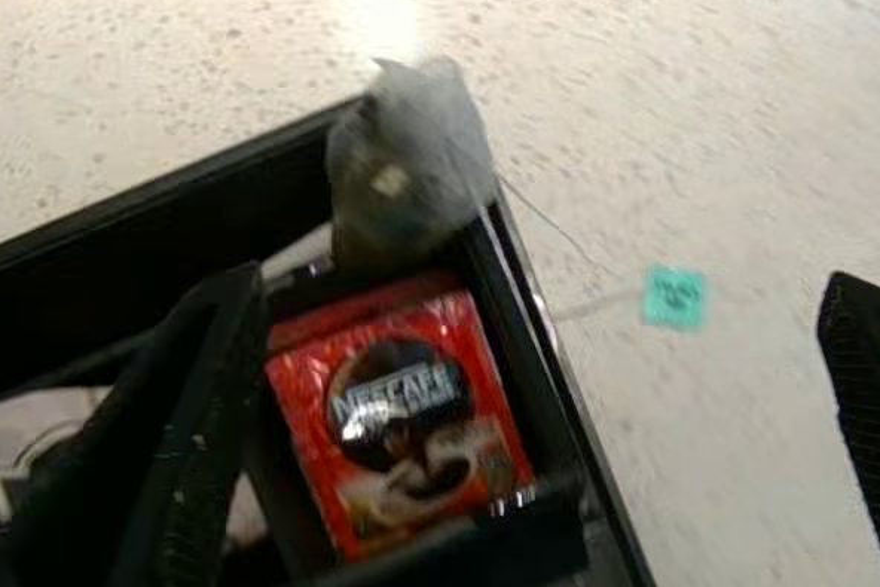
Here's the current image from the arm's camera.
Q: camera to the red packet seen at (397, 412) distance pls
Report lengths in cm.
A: 29cm
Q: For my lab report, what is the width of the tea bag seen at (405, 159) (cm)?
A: 4cm
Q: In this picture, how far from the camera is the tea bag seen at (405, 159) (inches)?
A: 10in
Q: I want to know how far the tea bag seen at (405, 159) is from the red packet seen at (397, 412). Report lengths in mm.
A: 83mm
